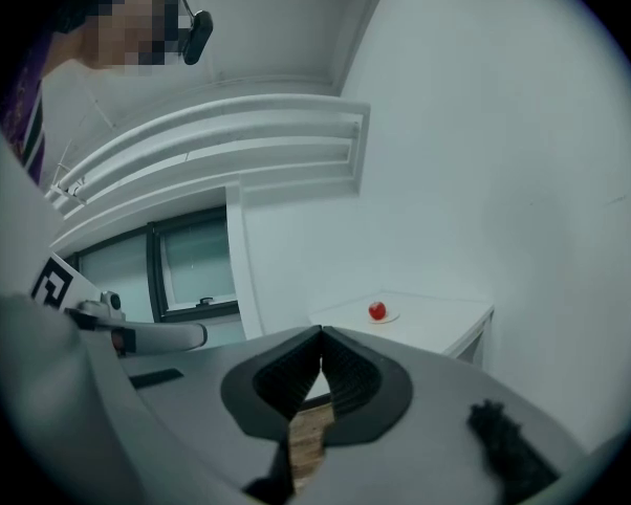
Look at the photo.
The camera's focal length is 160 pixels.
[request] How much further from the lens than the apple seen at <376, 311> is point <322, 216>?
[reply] 49.6 centimeters
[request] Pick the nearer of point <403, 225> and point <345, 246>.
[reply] point <403, 225>
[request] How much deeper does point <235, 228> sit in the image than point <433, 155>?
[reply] 47.0 centimeters
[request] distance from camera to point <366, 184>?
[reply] 110.5 centimeters
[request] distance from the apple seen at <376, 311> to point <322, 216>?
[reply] 76.7 centimeters
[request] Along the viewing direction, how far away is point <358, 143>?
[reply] 101.9 centimeters
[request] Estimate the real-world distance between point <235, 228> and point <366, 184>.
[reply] 99.9 centimeters
